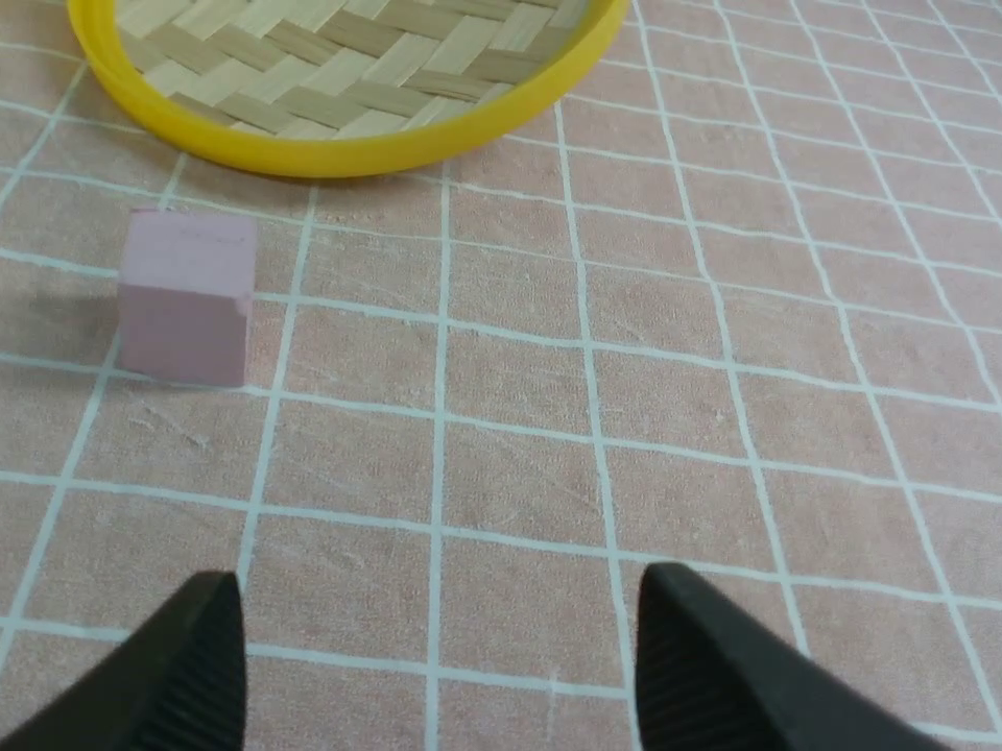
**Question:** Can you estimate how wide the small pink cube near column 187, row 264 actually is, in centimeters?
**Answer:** 3 centimeters

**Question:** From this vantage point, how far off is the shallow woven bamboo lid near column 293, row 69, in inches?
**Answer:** 15 inches

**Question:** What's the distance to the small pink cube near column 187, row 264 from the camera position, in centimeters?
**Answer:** 25 centimeters

